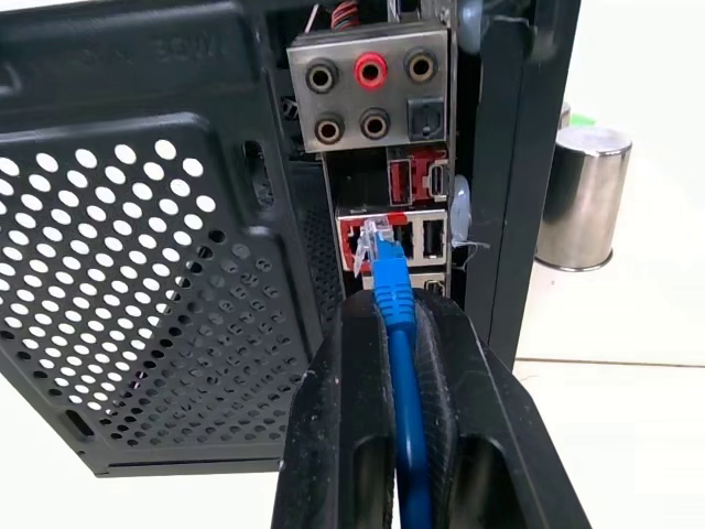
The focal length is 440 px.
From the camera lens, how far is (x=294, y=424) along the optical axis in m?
0.06

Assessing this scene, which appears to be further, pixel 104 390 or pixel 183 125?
pixel 104 390

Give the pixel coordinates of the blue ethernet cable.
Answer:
[393,332]

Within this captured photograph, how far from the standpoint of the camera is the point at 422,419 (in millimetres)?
72

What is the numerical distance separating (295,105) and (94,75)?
0.04 m

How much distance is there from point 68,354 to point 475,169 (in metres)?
0.15

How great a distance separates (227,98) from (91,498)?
197mm

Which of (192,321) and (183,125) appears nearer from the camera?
(183,125)

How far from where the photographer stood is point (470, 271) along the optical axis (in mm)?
129

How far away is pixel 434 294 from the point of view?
87 millimetres

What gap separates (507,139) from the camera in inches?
4.18

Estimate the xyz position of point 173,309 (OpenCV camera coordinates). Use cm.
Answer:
(-5.5, 1.4, 13.8)

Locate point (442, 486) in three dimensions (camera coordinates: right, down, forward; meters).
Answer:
(0.014, 0.032, 0.062)

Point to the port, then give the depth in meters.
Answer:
[356,234], 0.124 meters

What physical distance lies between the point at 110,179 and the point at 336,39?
66 mm

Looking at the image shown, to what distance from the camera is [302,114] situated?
103 millimetres

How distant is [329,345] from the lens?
7.3cm

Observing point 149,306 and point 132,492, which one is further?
point 132,492

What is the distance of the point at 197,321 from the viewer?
5.54 inches
